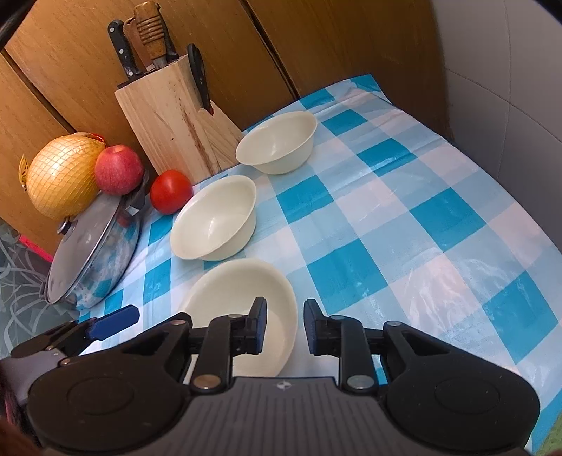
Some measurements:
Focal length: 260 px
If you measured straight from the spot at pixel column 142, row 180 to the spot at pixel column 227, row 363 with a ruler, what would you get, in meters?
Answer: 0.395 m
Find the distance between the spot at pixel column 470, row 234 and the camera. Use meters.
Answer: 0.188 m
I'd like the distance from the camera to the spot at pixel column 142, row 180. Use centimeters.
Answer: 36.9 cm
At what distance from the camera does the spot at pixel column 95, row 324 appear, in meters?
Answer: 0.173 m
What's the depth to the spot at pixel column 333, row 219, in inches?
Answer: 10.3 in
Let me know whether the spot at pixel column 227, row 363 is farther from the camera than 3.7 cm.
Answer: yes
